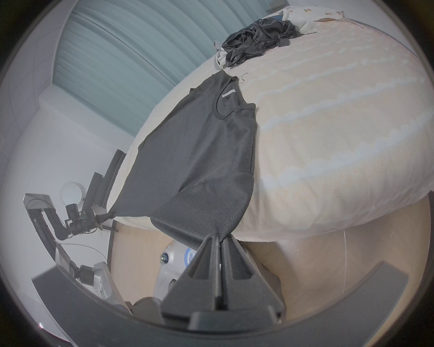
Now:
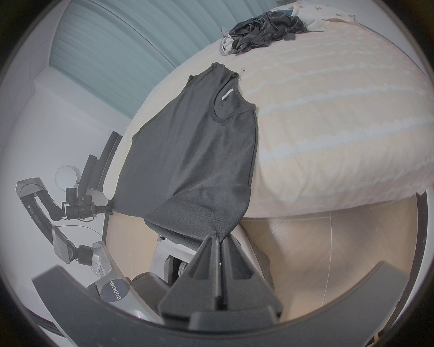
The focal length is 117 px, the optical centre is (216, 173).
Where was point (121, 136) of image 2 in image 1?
[125, 153]
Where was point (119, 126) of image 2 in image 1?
[123, 144]
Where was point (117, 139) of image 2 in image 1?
[122, 156]
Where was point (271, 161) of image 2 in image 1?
[277, 189]
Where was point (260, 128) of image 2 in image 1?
[263, 147]
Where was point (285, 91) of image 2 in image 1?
[288, 101]
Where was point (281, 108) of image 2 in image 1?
[284, 121]
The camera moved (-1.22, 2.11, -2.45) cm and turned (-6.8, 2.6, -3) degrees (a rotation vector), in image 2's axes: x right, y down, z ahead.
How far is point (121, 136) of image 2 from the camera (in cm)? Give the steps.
Same point in image 1: (125, 153)
Lens distortion: too large to triangulate
Estimated depth ≈ 189.5 cm
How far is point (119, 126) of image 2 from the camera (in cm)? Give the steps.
Same point in image 1: (123, 144)
Lens distortion: too large to triangulate
Estimated depth ≈ 189.5 cm
